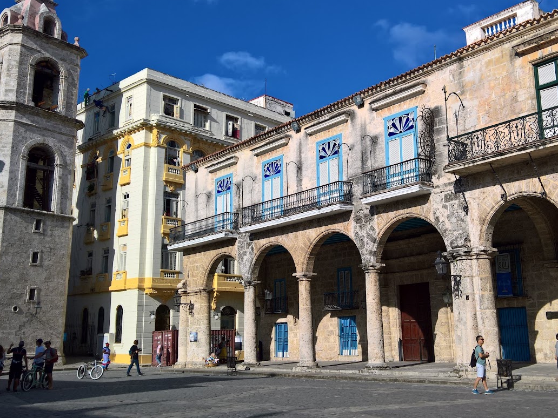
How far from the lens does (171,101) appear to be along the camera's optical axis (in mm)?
35903

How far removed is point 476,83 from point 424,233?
22.9 ft

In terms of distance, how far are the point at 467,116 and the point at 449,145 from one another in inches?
41.6

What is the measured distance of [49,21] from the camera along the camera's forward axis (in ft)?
111

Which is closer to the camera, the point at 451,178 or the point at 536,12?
the point at 451,178

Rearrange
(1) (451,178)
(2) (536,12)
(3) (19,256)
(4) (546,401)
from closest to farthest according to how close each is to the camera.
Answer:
(4) (546,401)
(1) (451,178)
(2) (536,12)
(3) (19,256)

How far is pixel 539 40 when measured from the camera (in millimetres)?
15296

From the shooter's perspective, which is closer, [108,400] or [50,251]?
[108,400]

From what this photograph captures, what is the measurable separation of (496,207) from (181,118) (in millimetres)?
24097

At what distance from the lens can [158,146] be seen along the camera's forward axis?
34.0 meters

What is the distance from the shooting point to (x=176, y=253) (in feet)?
112

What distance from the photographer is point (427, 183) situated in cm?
1711

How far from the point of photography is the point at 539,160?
1473cm

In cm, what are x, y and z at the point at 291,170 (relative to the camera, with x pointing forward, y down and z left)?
(2272, -151, -50)

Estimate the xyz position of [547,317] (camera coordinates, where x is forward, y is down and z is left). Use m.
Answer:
(17.92, 3.49, -8.65)

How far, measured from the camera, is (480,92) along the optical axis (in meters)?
16.6

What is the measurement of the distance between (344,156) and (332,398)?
32.3ft

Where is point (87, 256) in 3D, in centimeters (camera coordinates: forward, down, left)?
(3655, 298, 1187)

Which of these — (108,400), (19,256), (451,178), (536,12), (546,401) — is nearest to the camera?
(546,401)

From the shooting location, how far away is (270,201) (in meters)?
22.6

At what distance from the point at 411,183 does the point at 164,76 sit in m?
22.6

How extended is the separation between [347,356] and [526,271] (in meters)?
9.06

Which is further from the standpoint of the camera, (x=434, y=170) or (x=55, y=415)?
(x=434, y=170)
